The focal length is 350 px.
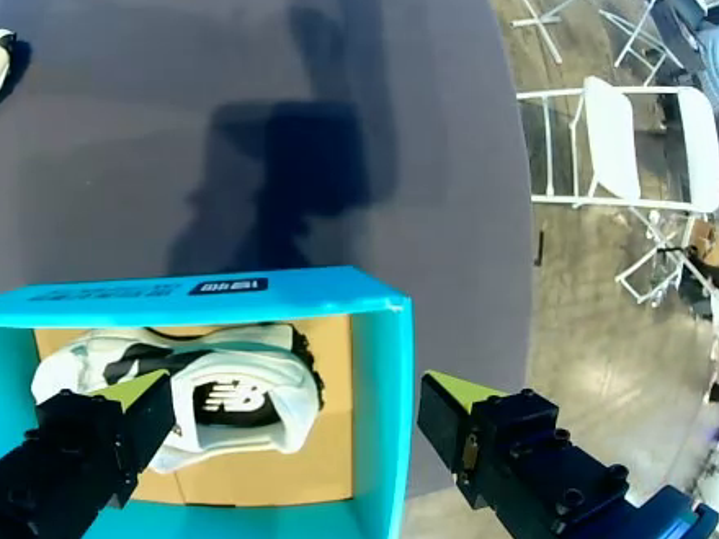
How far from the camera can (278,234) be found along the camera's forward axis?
12.37 inches

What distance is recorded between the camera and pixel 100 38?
233 millimetres

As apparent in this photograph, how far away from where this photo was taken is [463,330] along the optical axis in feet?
1.243

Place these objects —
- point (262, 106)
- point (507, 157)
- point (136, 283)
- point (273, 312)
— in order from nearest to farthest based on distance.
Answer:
1. point (273, 312)
2. point (136, 283)
3. point (262, 106)
4. point (507, 157)

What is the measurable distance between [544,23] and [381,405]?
192.0 cm

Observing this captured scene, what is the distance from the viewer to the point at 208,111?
28.2cm

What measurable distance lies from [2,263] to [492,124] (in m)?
0.599

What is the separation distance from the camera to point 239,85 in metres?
0.286

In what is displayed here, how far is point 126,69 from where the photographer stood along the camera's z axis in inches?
9.87

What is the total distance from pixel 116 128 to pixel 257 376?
0.898 feet

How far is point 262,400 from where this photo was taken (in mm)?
276

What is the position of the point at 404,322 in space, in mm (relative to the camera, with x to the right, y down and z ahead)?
(27, 31, 202)

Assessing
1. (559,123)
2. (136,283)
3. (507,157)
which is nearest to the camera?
(136,283)

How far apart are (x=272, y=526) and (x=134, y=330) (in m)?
0.272

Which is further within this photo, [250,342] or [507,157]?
[507,157]

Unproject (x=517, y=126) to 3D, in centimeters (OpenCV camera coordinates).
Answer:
(20.2, -16.9, 37.0)

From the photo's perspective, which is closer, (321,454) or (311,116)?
(311,116)

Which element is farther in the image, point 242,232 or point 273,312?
point 242,232

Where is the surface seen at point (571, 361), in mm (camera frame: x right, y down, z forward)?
(1128, 489, 1526)

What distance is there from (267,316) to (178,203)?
17.8 centimetres

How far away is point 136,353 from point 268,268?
0.477 ft

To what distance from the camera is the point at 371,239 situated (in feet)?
1.107

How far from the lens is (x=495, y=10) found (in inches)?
46.23
